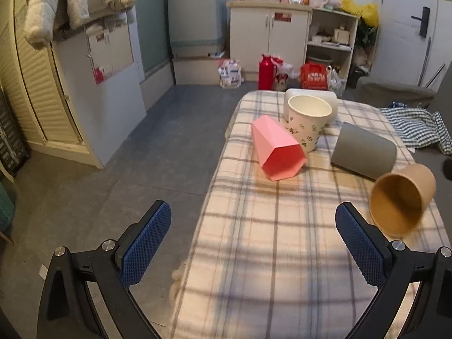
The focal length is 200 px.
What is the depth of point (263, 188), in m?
0.276
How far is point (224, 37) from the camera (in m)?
1.718
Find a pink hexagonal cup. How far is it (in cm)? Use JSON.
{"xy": [277, 148], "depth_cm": 25.4}
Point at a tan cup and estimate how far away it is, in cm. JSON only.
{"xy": [401, 198], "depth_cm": 25.0}
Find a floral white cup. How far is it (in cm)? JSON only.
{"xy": [307, 122], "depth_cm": 29.4}
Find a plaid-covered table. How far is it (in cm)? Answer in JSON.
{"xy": [260, 249], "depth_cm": 20.7}
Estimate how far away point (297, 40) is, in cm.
159.6
